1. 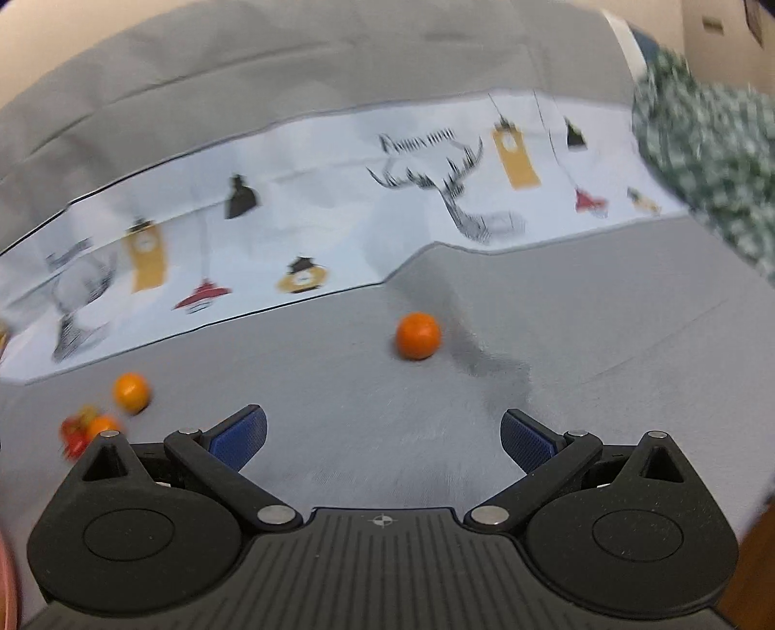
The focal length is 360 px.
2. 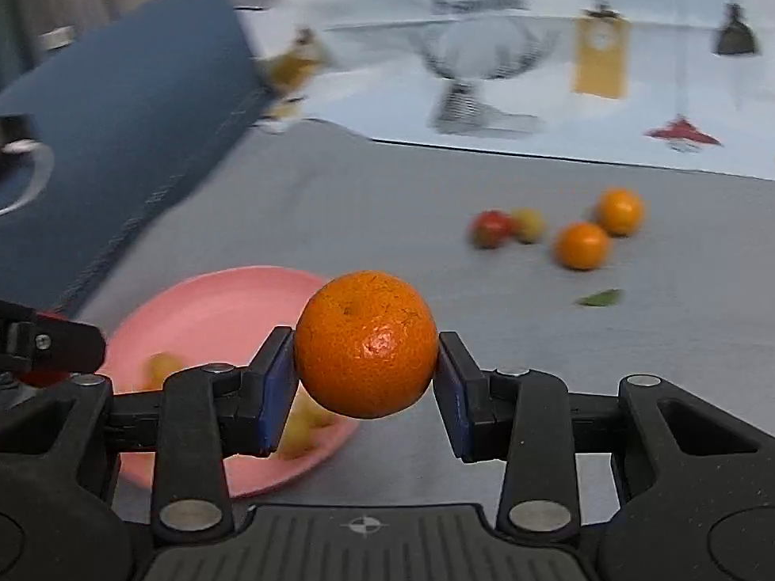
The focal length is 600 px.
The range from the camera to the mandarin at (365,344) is 123 mm.
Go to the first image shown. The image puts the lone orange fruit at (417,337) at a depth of 295 mm.
